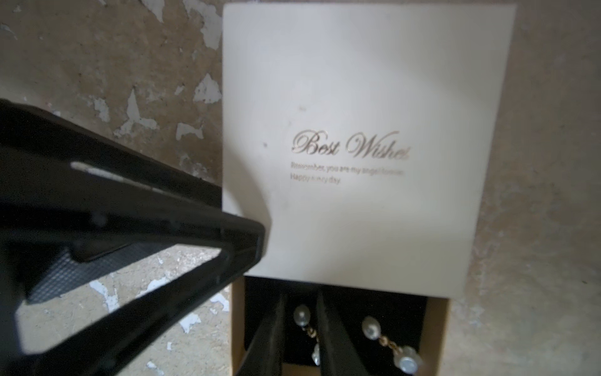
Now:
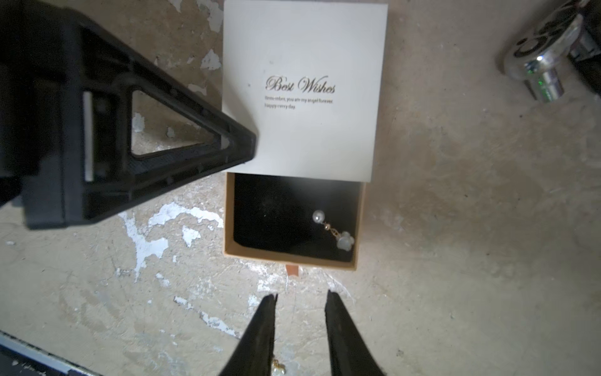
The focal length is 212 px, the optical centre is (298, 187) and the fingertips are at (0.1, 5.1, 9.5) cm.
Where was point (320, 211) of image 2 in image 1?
[373, 321]
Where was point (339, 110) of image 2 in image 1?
[415, 186]
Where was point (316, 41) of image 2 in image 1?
[380, 73]
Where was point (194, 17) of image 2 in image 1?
[182, 28]
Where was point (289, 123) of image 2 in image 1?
[329, 206]
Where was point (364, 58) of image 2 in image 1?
[464, 101]
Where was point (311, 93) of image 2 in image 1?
[368, 160]
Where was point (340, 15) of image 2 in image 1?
[428, 25]
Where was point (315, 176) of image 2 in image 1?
[367, 286]
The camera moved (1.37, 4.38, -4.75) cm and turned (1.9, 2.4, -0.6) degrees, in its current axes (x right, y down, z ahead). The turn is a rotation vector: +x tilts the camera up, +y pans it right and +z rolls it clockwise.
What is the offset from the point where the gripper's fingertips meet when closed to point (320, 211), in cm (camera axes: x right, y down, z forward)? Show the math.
Same point in image 1: (373, 321)
Lens distortion: small
Without the rotation = (373, 321) rotated by (-1.9, -2.4, 0.6) degrees = (363, 330)
Shift in y = 330 − 211 = 119 px
Pixels from centre = 330 − 187 = 143 px
Depth = (focal length × move down − pixels from centre × move ahead) ÷ shift = (212 × 4.38 − 143 × (-4.75)) ÷ 119 = (928.56 − (-679.25)) ÷ 119 = 1607.81 ÷ 119 = 13.5 cm
Right of the camera = (x − centre x) × depth ÷ focal length = (320 − 298) × 13.5 ÷ 212 = 1.4 cm
Down from the camera = (y − centre y) × depth ÷ focal length = (211 − 187) × 13.5 ÷ 212 = 1.5 cm
Offset = (right, down, depth) − fingertips = (1.4, 1.5, 13.5) − (0.1, 5.1, 9.5) = (1.3, -3.6, 4.0) cm
Would closing now pinch that exact spot? no
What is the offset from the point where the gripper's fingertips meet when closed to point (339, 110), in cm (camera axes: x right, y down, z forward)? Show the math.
Same point in image 1: (415, 186)
Lens distortion: small
Without the rotation = (415, 186) rotated by (-1.9, -2.4, 0.6) degrees = (404, 194)
Shift in y = 194 − 110 = 84 px
Pixels from centre = 194 − 187 = 7 px
Depth = (focal length × move down − pixels from centre × move ahead) ÷ shift = (212 × 4.38 − 7 × (-4.75)) ÷ 84 = (928.56 − (-33.25)) ÷ 84 = 961.81 ÷ 84 = 11.5 cm
Right of the camera ≈ 2.2 cm
Down from the camera ≈ -3.9 cm
Offset = (right, down, depth) − fingertips = (2.2, -3.9, 11.5) − (0.1, 5.1, 9.5) = (2.1, -9.0, 2.0) cm
Would closing now pinch that exact spot? no
